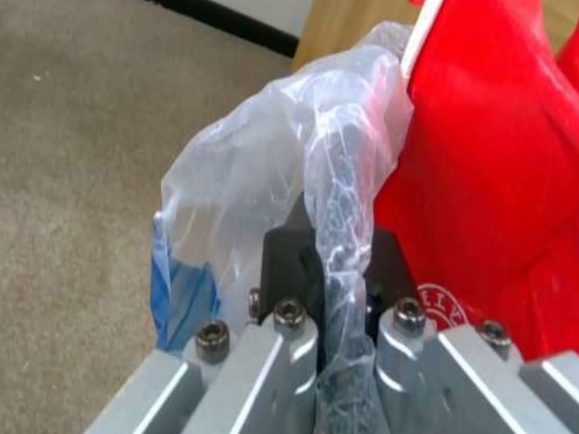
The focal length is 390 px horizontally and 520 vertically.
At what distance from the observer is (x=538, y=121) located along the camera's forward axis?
0.136 meters

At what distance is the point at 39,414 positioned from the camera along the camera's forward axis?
1.402ft

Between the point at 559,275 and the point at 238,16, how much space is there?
42.99 inches

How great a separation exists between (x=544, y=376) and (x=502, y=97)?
87 millimetres

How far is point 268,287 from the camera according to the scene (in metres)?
0.103

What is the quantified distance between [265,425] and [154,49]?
0.960 m

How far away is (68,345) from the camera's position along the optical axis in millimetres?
481

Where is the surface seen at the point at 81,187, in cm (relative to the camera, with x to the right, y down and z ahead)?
(-33.6, -3.6, 62.0)

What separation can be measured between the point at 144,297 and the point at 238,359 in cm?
52.1

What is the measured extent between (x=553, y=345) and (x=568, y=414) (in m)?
0.097

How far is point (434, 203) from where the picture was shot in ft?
0.574

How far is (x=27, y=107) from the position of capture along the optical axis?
0.664 m

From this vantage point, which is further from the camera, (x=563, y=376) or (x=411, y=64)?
(x=411, y=64)

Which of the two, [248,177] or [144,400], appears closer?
[144,400]

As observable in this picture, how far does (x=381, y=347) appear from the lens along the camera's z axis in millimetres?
96

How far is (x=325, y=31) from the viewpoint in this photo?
788 millimetres

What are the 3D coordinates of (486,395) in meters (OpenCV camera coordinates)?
(0.037, 0.025, 0.071)

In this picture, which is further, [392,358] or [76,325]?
[76,325]

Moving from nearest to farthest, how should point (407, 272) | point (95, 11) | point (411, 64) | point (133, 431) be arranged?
point (133, 431) → point (407, 272) → point (411, 64) → point (95, 11)

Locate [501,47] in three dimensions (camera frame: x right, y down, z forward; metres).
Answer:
(0.073, -0.044, 0.133)

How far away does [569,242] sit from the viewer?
0.469 ft

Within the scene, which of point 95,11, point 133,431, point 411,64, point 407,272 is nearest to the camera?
point 133,431

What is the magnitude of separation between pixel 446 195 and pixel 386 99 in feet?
0.170
